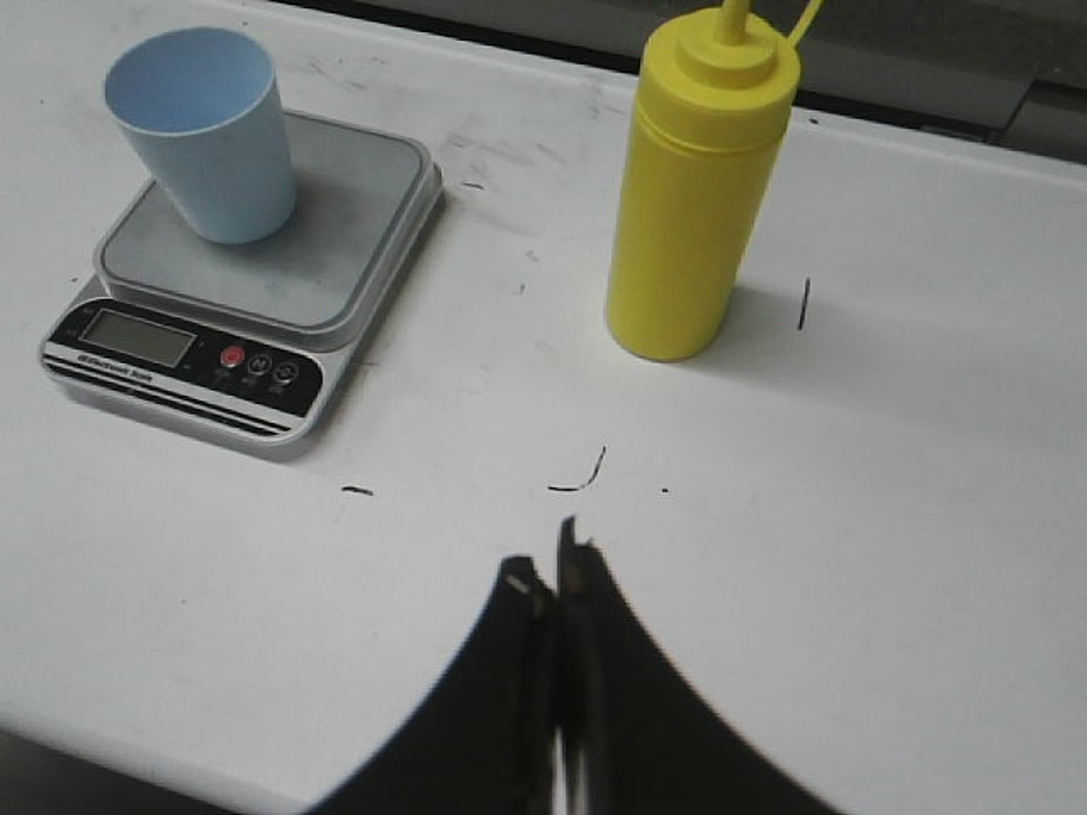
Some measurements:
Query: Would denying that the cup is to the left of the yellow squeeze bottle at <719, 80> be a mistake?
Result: Yes
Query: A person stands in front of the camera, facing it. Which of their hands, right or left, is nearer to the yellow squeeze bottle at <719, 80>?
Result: Left
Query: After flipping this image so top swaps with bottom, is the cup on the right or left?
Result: Left
